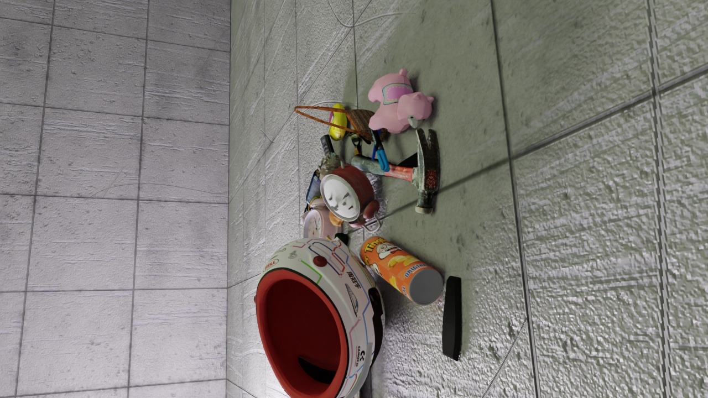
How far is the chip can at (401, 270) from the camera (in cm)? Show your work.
Edge pixels: (365, 241), (439, 297)
Physical size across the line of sight ≈ 16.4 cm
Size in pixels = √((439 - 365)² + (297 - 241)²) = 93 px
Focal length ≈ 510 px
Depth = focal length · physical size / size in pixels = 510 · 16.4 / 93 = 89.9 cm
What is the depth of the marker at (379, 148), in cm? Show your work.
Edge pixels: (372, 129), (383, 171)
Physical size across the line of sight ≈ 8.2 cm
Size in pixels = √((383 - 372)² + (171 - 129)²) = 43 px
Depth = focal length · physical size / size in pixels = 510 · 8.2 / 43 = 97.3 cm
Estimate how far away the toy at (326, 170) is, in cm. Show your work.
Edge pixels: (331, 152), (332, 224)
Physical size across the line of sight ≈ 16.7 cm
Size in pixels = √((332 - 331)² + (224 - 152)²) = 72 px
Depth = focal length · physical size / size in pixels = 510 · 16.7 / 72 = 118.3 cm
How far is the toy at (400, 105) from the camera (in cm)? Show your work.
Edge pixels: (368, 99), (434, 99)
Physical size across the line of sight ≈ 11.9 cm
Size in pixels = 434 - 368 = 66 px
Depth = focal length · physical size / size in pixels = 510 · 11.9 / 66 = 92.0 cm
